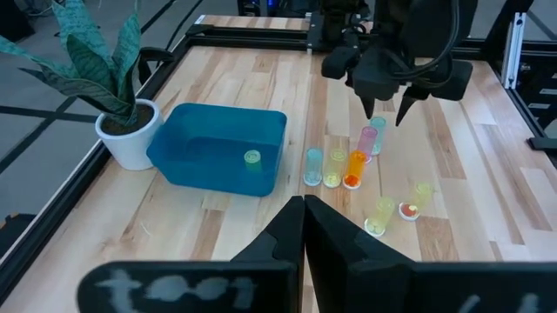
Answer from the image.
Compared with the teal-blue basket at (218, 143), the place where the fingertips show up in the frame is lower.
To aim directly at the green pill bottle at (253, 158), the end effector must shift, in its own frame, down.
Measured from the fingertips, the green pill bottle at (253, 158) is 27.7 centimetres away.
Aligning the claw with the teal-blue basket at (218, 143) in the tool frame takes 11.7 centimetres to the left and 8.6 centimetres down.
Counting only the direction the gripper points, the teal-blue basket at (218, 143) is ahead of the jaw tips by 36.9 centimetres.
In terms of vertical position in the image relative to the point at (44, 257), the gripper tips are further up.
